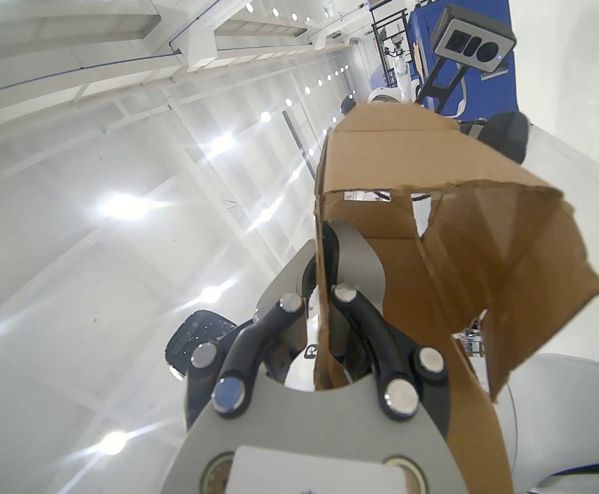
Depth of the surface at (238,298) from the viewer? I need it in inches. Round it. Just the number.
185
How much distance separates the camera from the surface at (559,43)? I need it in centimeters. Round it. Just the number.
31
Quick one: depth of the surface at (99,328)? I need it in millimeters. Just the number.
3318
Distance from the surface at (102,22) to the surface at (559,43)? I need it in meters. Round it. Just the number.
5.25
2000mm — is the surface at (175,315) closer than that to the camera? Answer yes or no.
no
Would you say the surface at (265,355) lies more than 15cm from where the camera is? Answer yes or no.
no
